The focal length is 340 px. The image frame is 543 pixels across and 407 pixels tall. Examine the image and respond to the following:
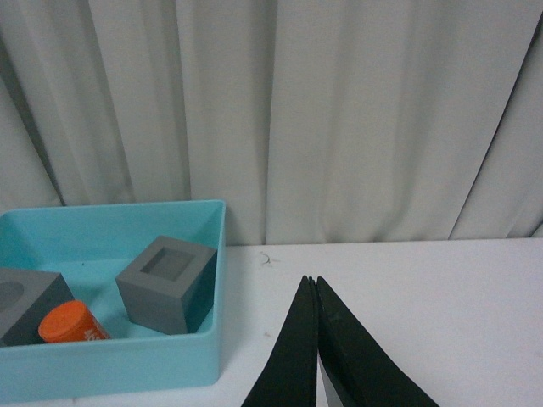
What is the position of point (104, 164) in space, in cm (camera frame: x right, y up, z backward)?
(-23.7, 6.0, -47.5)

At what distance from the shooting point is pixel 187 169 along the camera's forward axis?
48.8 cm

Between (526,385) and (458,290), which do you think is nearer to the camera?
(526,385)

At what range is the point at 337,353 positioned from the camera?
0.071m

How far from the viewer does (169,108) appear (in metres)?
0.429

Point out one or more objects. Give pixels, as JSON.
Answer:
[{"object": "box", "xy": [128, 369]}]

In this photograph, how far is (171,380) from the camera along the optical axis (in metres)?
0.352

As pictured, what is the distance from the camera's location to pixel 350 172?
19.72 inches

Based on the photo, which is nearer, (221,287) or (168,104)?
(221,287)

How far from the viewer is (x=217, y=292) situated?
1.148 ft

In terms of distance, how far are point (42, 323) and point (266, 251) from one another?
31.8 centimetres

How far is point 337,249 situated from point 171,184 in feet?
0.935

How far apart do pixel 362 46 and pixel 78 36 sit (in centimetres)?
32.8

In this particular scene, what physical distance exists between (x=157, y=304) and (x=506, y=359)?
0.420 metres

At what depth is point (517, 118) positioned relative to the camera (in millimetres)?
439

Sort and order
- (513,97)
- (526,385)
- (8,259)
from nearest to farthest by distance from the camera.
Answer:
(526,385)
(513,97)
(8,259)

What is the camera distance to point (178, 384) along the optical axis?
359 millimetres

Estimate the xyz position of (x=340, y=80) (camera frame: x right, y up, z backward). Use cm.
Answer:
(8.4, 15.7, -41.4)
